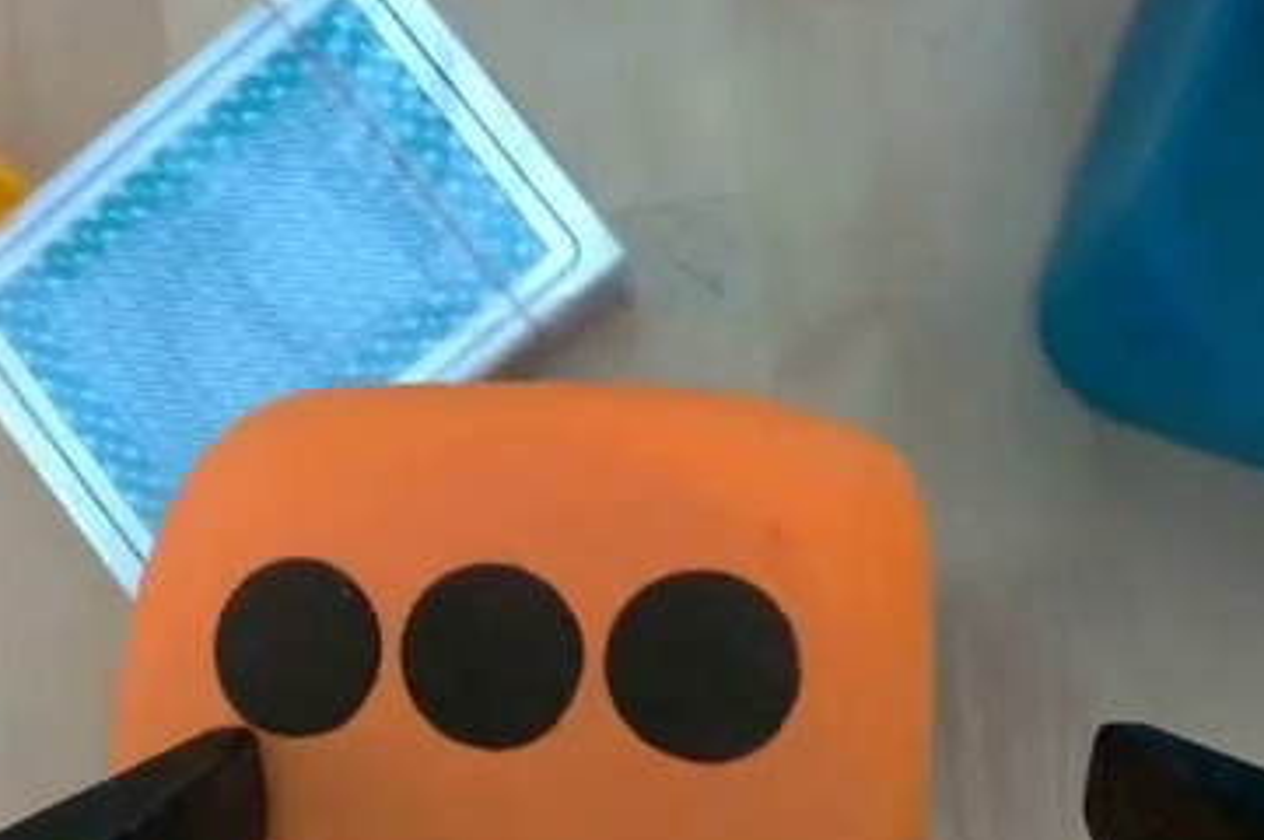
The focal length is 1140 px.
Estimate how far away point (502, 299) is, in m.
0.15
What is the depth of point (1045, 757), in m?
0.17
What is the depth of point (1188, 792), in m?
0.09
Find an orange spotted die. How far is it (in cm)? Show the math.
Pixel: (544, 600)
Opposite edges: (271, 792), (926, 792)
Apparent size = 926 − 271 = 655 px
Physical size ≈ 5.3 cm
Depth = focal length × physical size / apparent size = 1140 × 5.3 / 655 = 9.2 cm
